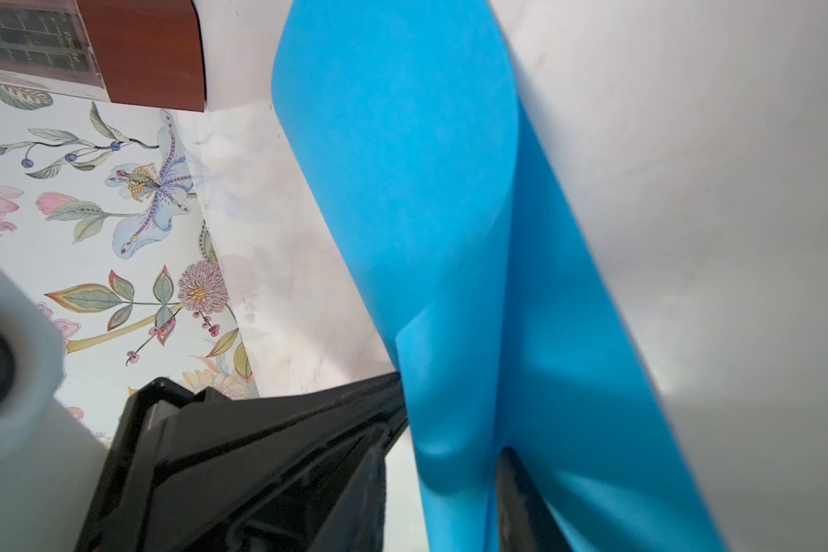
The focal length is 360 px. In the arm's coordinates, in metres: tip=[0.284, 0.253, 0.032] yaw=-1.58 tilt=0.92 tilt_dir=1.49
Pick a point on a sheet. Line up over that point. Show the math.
Sheet: pixel (408, 182)
Where the gripper would land: (447, 456)
Offset right in the image ≈ -0.023 m
Offset up in the image ≈ 0.066 m
Image right, in the arm's axes = (cos(yaw), sin(yaw)) = (cos(-1.58), sin(-1.58)) = (-0.009, -1.000)
Image up, in the arm's axes = (-sin(yaw), cos(yaw)) = (1.000, -0.009)
Move = offset right × image right + offset up × image up = -0.023 × (-0.009, -1.000) + 0.066 × (1.000, -0.009) = (0.066, 0.022) m
Target = tip + move = (0.284, 0.253) + (0.066, 0.022) = (0.350, 0.275) m
Length of the move = √(0.066² + 0.022²) = 0.070 m
Lined up before moving (within 0.02 m)? 0.070 ≥ 0.02, so no
